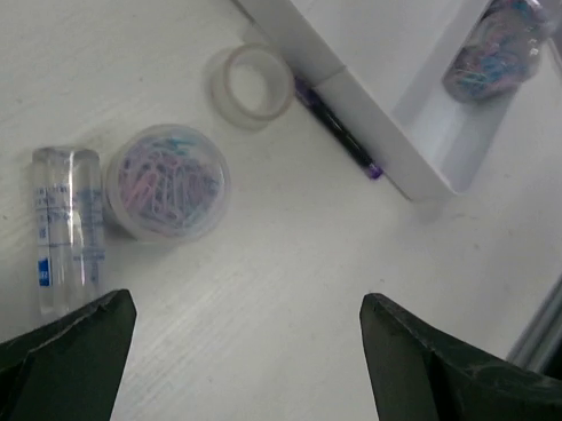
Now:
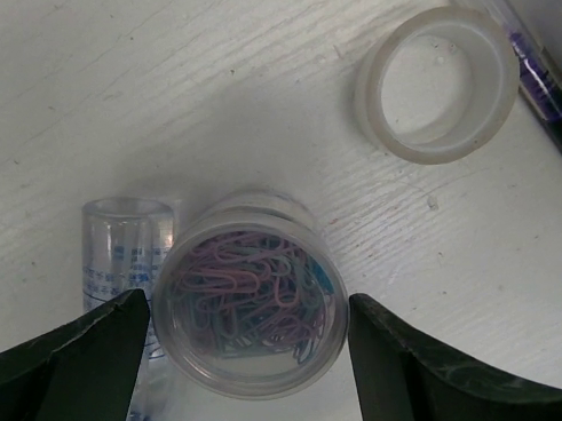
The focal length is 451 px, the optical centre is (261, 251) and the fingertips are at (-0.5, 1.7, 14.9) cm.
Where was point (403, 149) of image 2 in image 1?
[248, 112]
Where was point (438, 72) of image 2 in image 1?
[253, 82]
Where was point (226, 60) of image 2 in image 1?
[136, 72]
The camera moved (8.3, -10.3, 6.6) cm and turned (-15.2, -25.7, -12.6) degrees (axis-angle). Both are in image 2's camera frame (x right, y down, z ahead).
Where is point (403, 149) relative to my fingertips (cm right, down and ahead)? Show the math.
In image 1: (248, 112)
Lens distortion: small
With the camera's turn undone = (248, 112) rotated by (15.2, 25.7, 12.6) degrees = (533, -36)
Parallax in y = -36 - 149 = -185 px
Pixels from centre = -36 - 251 = -287 px
Depth = (focal length * move down - pixels from centre * move ahead) / parallax = (451 * (-10.3) - (-287) * 6.6) / (-185) = (-4645.3 - (-1894.2)) / (-185) = -2751.1 / (-185) = 14.9 cm
Right of the camera = (x - centre x) * depth / focal length = (403 - 261) * 14.9 / 451 = 4.7 cm
Down from the camera = (y - centre y) * depth / focal length = (149 - 251) * 14.9 / 451 = -3.4 cm
Offset = (right, down, depth) - fingertips = (4.7, -3.4, 14.9) - (-0.5, 1.7, 14.9) = (5.2, -5.1, 0.0) cm
Would closing now pinch that exact spot? no
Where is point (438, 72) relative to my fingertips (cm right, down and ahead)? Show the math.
In image 1: (253, 82)
Lens distortion: small
With the camera's turn undone = (253, 82) rotated by (15.2, 25.7, 12.6) degrees = (553, -81)
Parallax in y = -81 - 72 = -153 px
Pixels from centre = -81 - 251 = -332 px
Depth = (focal length * move down - pixels from centre * move ahead) / parallax = (451 * (-10.3) - (-332) * 6.6) / (-153) = (-4645.3 - (-2191.2)) / (-153) = -2454.1 / (-153) = 16.0 cm
Right of the camera = (x - centre x) * depth / focal length = (438 - 261) * 16.0 / 451 = 6.3 cm
Down from the camera = (y - centre y) * depth / focal length = (72 - 251) * 16.0 / 451 = -6.4 cm
Offset = (right, down, depth) - fingertips = (6.3, -6.4, 16.0) - (-0.5, 1.7, 14.9) = (6.8, -8.1, 1.1) cm
Would closing now pinch that exact spot? no
